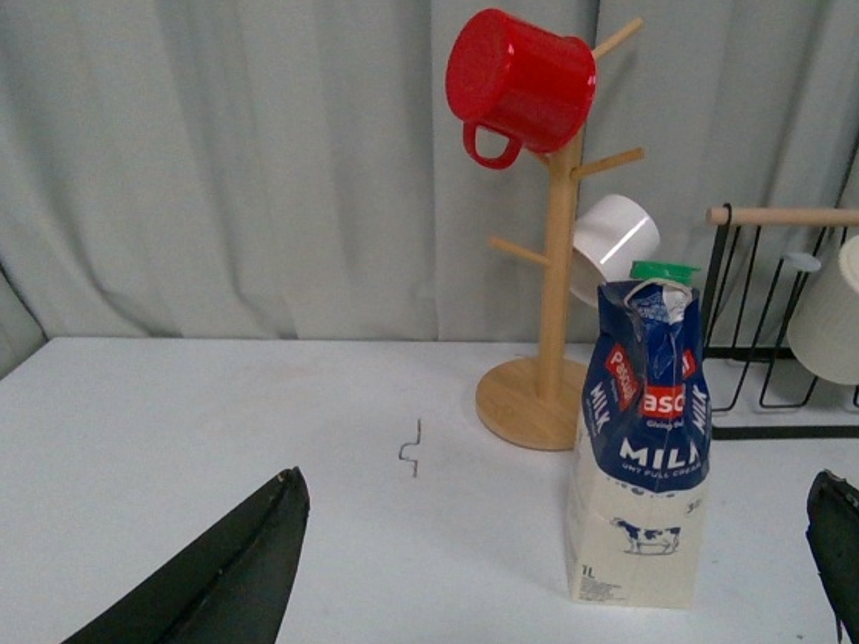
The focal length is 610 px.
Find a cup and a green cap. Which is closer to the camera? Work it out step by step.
Cup: at (519, 80), depth: about 35.2 cm
Green cap: at (646, 269), depth: about 30.9 cm
Compare the depths: 30.9 < 35.2
Answer: green cap
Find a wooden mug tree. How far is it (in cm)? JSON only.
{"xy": [529, 394], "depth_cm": 53.5}
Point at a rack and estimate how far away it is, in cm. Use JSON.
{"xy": [761, 364], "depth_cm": 60.1}
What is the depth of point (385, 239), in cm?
55.4
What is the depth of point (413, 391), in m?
0.561
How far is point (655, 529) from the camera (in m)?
0.323
